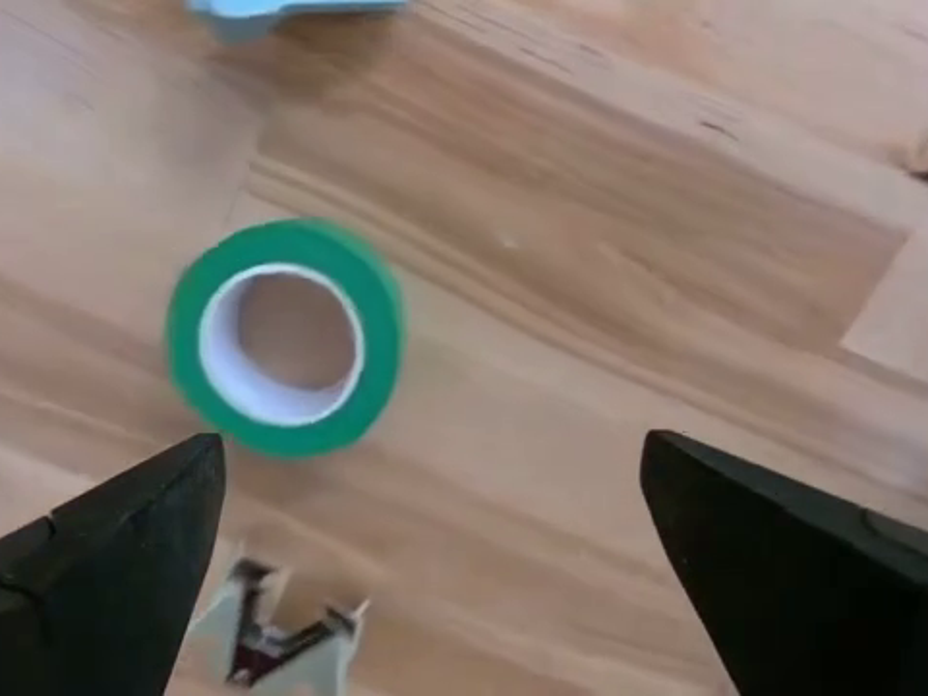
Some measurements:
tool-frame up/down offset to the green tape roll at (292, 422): down 21 mm
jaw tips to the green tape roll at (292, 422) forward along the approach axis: 52 mm
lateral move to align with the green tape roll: left 34 mm
